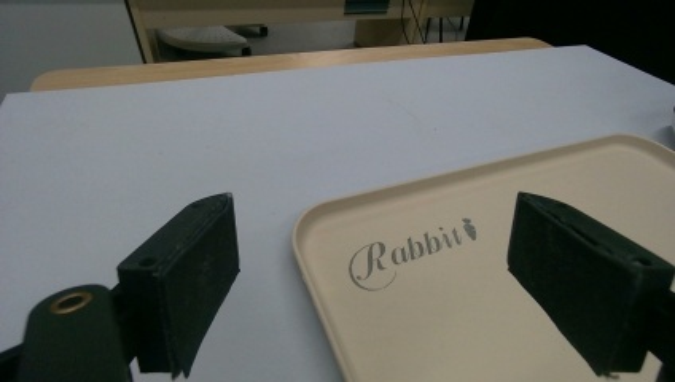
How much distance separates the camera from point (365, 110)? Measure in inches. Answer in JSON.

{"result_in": 14.1}

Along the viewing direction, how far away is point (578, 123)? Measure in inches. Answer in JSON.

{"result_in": 15.0}

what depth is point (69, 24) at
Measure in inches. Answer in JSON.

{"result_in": 41.2}

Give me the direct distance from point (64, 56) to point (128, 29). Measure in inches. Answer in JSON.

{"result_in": 8.3}

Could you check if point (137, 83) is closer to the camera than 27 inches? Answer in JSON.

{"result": true}

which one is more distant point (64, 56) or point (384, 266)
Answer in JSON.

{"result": "point (64, 56)"}

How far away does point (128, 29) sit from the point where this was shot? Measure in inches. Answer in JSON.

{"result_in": 44.3}

